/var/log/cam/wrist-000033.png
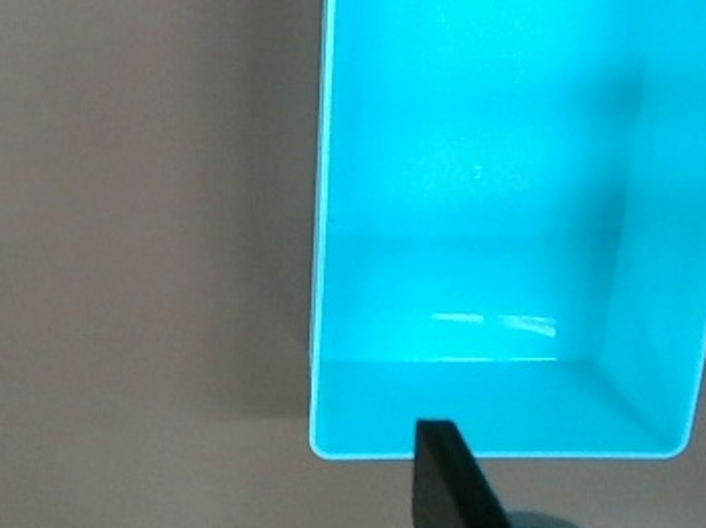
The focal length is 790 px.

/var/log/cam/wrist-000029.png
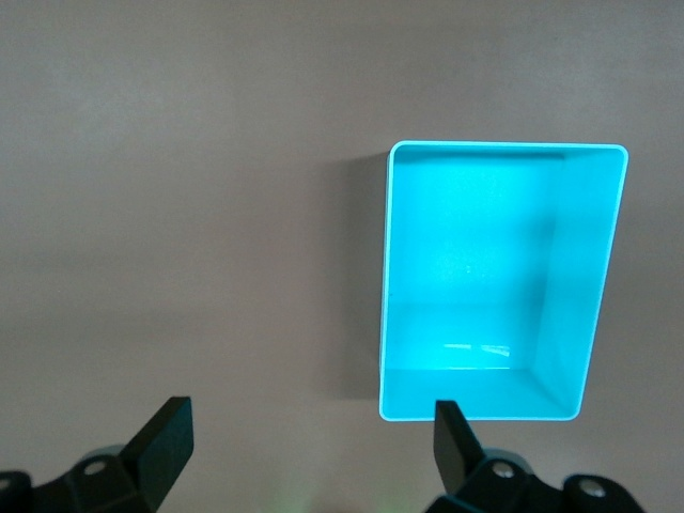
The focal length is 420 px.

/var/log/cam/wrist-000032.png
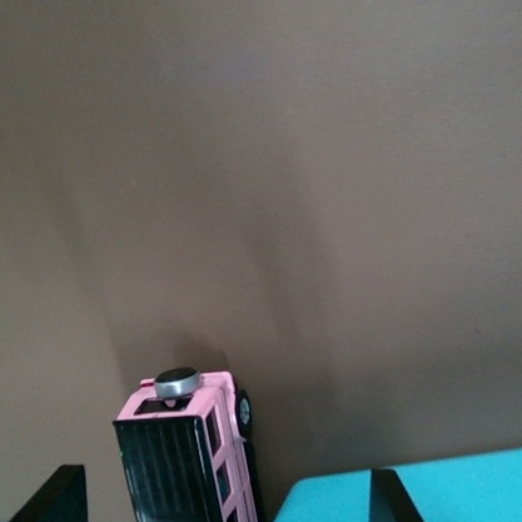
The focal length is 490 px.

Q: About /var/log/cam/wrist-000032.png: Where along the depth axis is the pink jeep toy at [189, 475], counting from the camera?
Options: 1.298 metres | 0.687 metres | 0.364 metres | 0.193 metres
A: 0.193 metres
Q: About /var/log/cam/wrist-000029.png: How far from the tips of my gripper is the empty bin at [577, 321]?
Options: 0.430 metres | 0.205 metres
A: 0.430 metres
